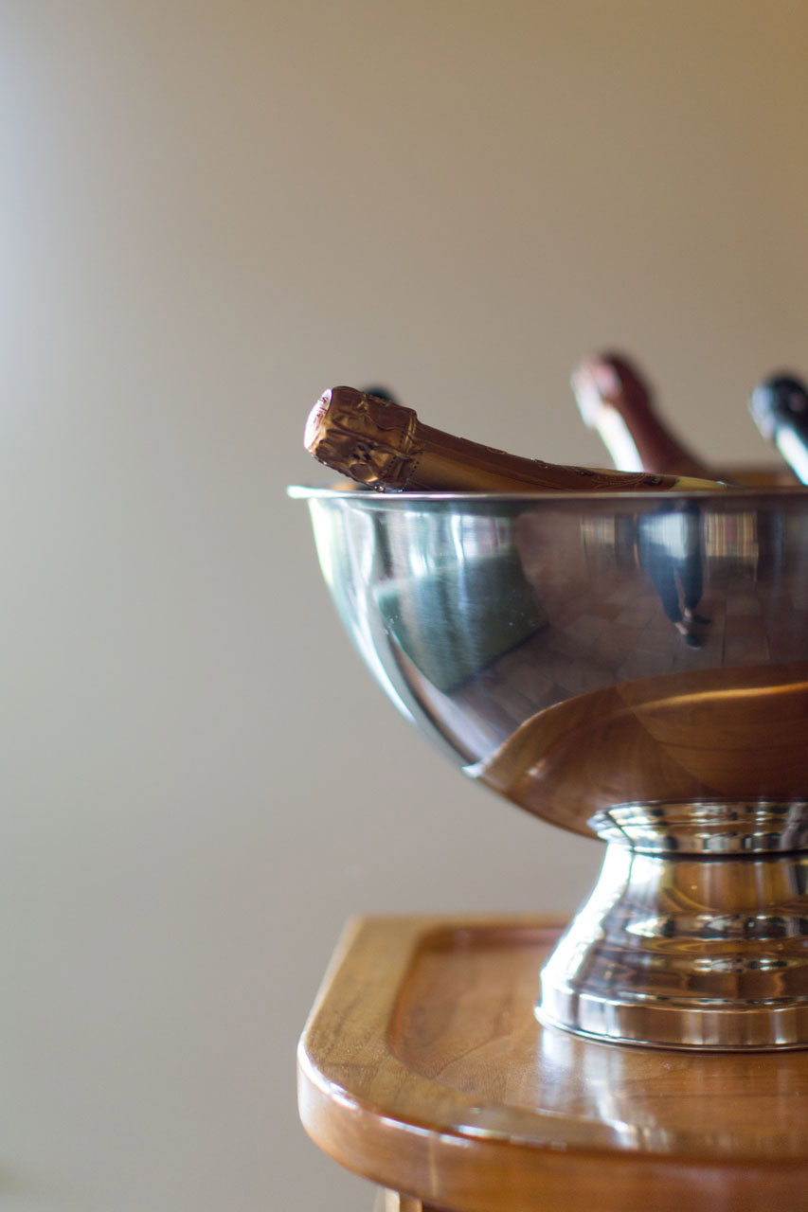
<question>is the foil-wrapped cork located at (364, 437) closer than 29 cm to the camera
(A) Yes
(B) No</question>
<answer>(B) No</answer>
<question>Quick one: depth of the spot at pixel (478, 648)?
(A) 68.3 cm
(B) 43.6 cm</question>
<answer>(A) 68.3 cm</answer>
<question>how far away is the champagne bottle located at (443, 455) from the camera in this shot
(A) 40.6 cm
(B) 69.1 cm</question>
<answer>(B) 69.1 cm</answer>
<question>I need the actual distance from the foil-wrapped cork located at (364, 437) to the champagne bottle located at (443, 455), not the on-screen one.
(A) 3.5 cm
(B) 2.0 cm</question>
<answer>(A) 3.5 cm</answer>
